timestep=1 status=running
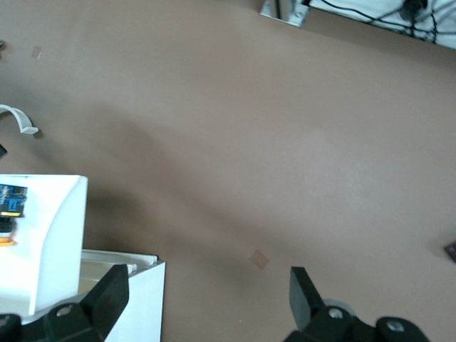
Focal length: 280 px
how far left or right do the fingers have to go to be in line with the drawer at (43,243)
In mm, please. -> Left: 195 millimeters.
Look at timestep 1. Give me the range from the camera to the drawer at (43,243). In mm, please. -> Roughly 302 millimeters.
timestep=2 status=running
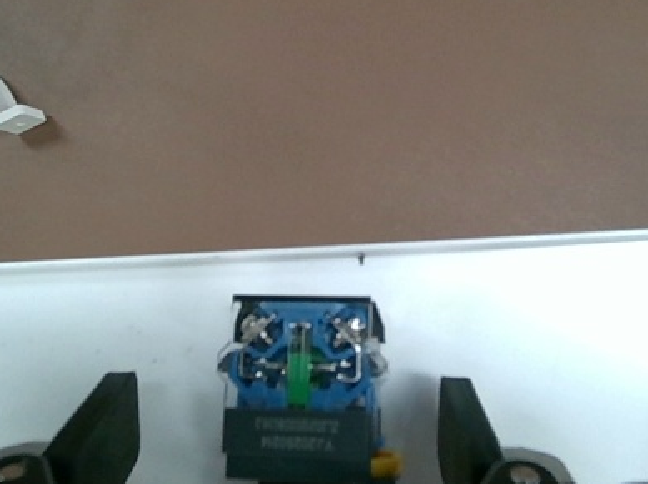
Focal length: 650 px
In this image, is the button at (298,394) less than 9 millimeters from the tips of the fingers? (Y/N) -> N.
